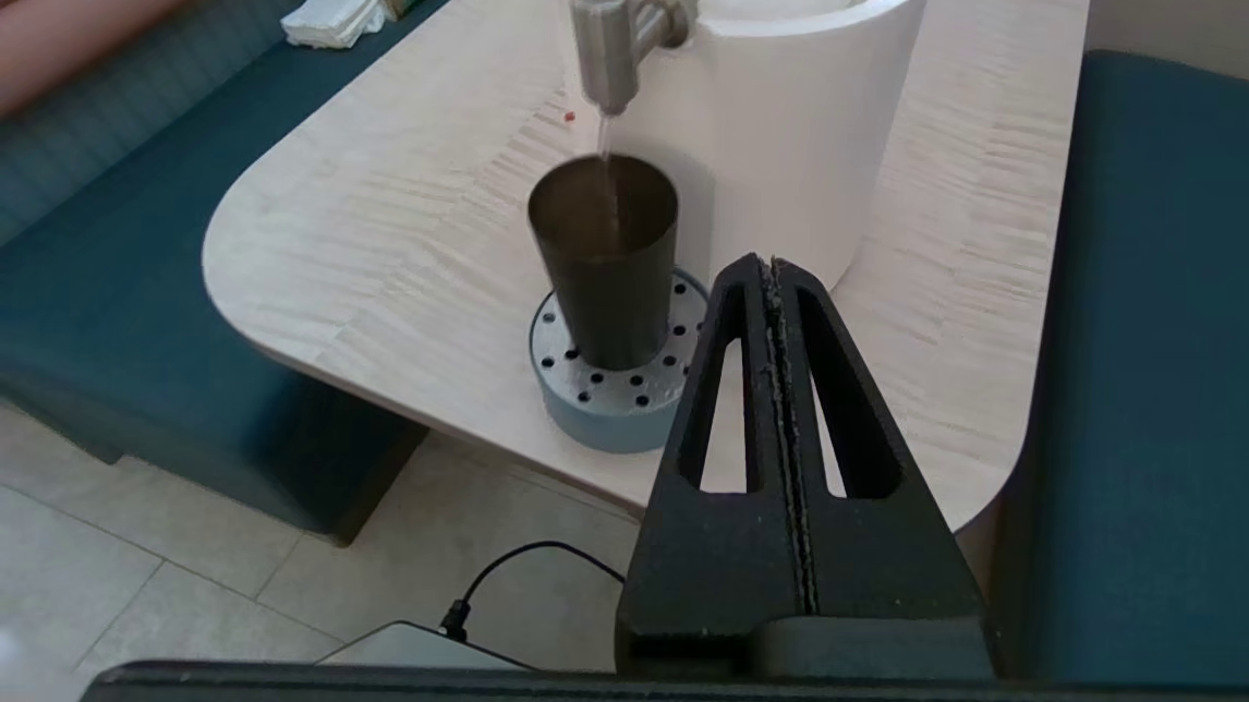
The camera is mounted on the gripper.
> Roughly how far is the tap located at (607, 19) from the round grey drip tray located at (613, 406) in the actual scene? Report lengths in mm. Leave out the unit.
222
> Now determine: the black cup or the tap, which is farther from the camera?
black cup
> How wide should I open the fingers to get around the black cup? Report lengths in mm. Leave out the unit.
66
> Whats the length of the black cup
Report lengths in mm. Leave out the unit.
122
